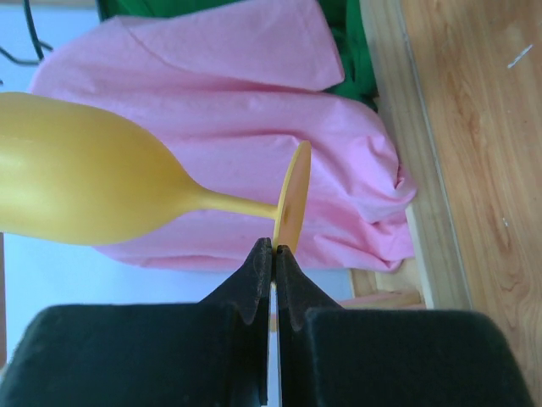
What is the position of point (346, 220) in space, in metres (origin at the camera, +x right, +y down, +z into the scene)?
(0.119, 0.024, 0.559)

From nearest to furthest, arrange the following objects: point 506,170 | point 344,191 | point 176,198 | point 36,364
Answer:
point 36,364 < point 176,198 < point 506,170 < point 344,191

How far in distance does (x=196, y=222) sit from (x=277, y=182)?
0.463 ft

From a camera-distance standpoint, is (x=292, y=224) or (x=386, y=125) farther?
(x=386, y=125)

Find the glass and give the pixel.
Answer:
(94, 181)

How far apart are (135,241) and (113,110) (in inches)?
9.17

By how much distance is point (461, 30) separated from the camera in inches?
14.02

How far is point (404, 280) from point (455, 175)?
19.6 cm

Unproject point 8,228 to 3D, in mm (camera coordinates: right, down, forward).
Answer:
(-137, 11, 167)

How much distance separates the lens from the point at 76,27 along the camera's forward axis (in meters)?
0.61

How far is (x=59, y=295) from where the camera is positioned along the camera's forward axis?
595 mm

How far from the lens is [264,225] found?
543mm

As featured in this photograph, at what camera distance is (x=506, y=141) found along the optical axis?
321 millimetres

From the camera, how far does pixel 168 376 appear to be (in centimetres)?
3.0

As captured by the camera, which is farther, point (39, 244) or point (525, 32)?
point (39, 244)

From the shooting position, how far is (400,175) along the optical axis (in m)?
0.38

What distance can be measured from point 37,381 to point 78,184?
14.5cm

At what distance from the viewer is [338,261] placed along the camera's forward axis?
0.59 m
